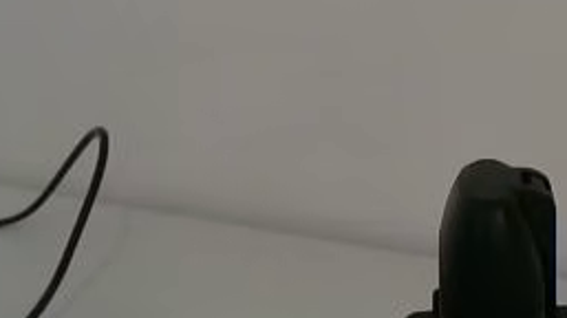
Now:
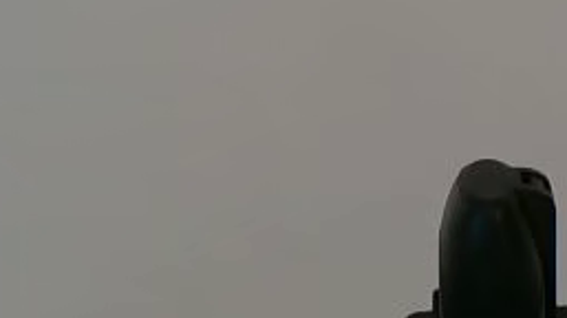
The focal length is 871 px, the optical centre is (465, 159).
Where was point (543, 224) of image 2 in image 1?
on the gripper
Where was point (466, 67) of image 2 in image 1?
out of view
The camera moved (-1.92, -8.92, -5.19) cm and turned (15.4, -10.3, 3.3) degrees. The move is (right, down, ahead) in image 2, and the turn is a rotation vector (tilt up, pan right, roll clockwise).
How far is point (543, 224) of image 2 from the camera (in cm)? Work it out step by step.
Match in image 1: it moves with the camera, so can't triangulate
Estimated depth ≈ 15.5 cm
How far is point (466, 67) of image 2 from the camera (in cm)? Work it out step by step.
Match in image 1: out of view, so can't triangulate
Estimated depth ≈ 51.5 cm
